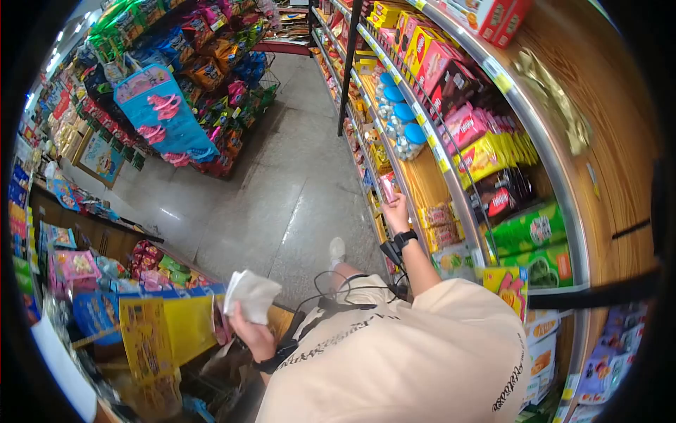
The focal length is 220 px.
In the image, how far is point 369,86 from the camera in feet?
3.226

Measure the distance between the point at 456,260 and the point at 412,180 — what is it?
0.363 m

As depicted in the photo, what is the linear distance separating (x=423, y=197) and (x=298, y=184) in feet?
3.196

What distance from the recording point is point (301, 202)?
4.906 ft

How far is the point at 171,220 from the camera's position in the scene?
1.391 metres

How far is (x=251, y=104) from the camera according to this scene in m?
1.578

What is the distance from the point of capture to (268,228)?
1.443 m

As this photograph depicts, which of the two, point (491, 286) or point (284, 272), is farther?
point (284, 272)

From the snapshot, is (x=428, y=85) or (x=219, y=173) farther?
(x=219, y=173)

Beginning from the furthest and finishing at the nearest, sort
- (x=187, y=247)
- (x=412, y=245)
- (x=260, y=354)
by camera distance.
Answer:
(x=187, y=247) > (x=412, y=245) > (x=260, y=354)

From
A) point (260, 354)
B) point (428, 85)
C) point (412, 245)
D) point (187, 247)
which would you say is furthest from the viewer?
point (187, 247)

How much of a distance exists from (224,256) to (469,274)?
145.9 centimetres

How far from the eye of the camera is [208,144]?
91.8cm

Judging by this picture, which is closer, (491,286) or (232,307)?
(232,307)

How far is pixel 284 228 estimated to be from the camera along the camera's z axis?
1.445 metres

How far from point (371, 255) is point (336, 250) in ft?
0.892

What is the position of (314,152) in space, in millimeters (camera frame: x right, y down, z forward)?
(-191, -435, 1635)

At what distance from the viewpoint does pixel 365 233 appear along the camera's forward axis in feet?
4.932

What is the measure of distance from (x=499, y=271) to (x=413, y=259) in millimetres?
210

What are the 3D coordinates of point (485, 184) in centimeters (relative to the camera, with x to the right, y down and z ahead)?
(36.1, -6.1, 44.6)

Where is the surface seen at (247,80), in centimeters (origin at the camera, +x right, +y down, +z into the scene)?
(-67.1, -93.7, 128.0)

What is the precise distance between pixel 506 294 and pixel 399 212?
13.34 inches

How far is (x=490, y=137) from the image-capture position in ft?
1.382
